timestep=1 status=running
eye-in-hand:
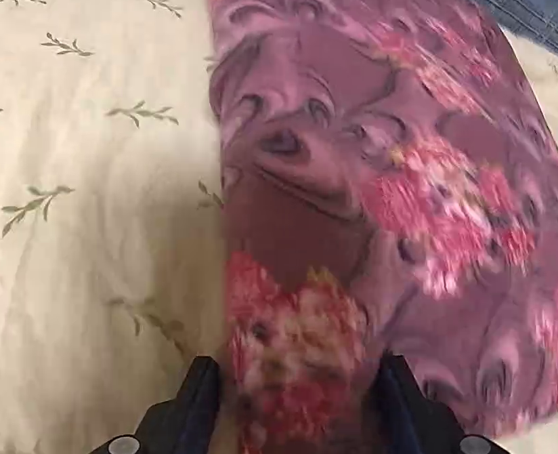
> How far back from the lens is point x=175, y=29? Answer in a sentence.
The depth of point x=175, y=29 is 0.179 m.
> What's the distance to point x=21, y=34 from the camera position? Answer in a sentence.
Point x=21, y=34 sits 0.144 m from the camera.
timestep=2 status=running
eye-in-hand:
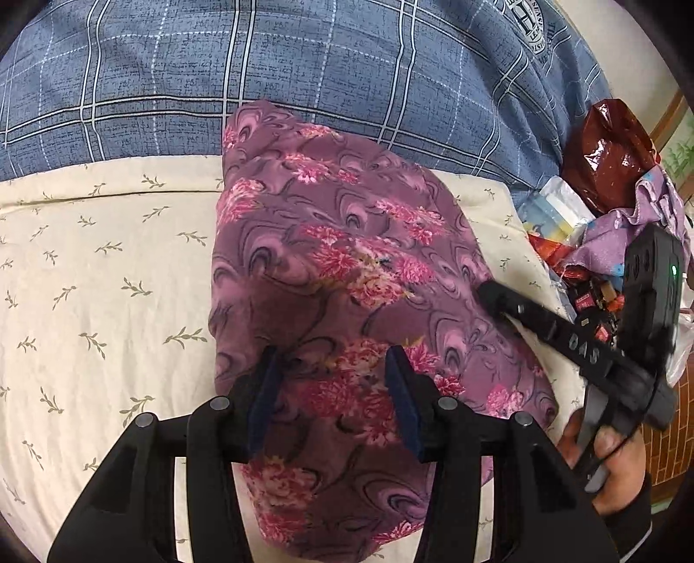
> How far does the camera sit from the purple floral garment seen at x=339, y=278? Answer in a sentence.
The range from the camera to the purple floral garment seen at x=339, y=278 is 0.127 m.
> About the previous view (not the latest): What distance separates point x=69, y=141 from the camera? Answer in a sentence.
Point x=69, y=141 sits 0.126 m from the camera.
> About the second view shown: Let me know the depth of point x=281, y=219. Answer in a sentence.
Point x=281, y=219 appears at a camera distance of 0.140 m.
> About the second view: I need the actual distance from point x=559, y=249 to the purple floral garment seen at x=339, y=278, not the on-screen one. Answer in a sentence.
Going straight from point x=559, y=249 to the purple floral garment seen at x=339, y=278 covers 0.396 m.
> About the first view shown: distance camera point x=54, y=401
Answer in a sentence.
The camera sees point x=54, y=401 at a depth of 0.091 m.
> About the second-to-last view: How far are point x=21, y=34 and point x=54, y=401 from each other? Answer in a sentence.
From point x=21, y=34 to point x=54, y=401 it is 0.151 m.
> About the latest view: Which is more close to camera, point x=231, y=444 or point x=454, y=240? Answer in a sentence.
In the comparison between point x=231, y=444 and point x=454, y=240, the closer to the camera is point x=231, y=444.
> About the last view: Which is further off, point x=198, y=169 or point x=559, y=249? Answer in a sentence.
Between point x=198, y=169 and point x=559, y=249, the greater distance from the camera belongs to point x=559, y=249.
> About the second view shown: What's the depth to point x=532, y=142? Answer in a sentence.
Point x=532, y=142 sits 0.269 m from the camera.
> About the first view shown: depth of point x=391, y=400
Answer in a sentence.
The camera sees point x=391, y=400 at a depth of 0.096 m.
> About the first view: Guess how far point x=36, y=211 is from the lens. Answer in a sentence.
The distance from the camera to point x=36, y=211 is 0.111 m.
